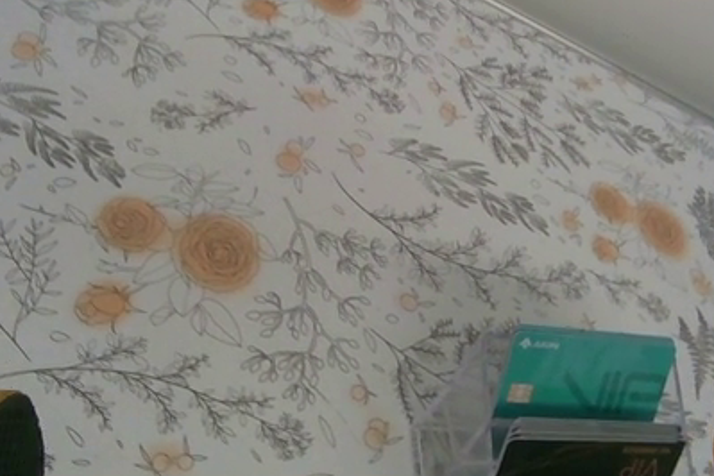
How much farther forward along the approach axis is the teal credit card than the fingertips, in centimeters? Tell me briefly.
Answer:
15.8 centimeters more.
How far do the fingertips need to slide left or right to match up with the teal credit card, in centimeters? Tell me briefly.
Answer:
For the teal credit card: 8.2 centimeters to the right.
